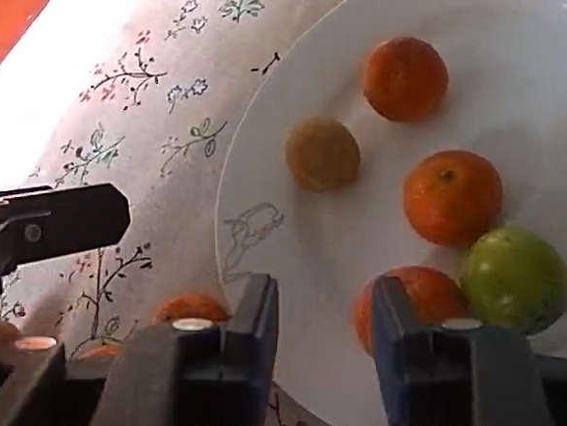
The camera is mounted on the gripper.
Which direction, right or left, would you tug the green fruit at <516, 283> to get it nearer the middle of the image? left
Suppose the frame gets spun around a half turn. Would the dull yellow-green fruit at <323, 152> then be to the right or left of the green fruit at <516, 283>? right
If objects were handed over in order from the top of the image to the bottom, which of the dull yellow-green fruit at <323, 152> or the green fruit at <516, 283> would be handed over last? the green fruit
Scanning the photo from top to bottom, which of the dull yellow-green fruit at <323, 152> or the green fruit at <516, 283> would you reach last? the green fruit
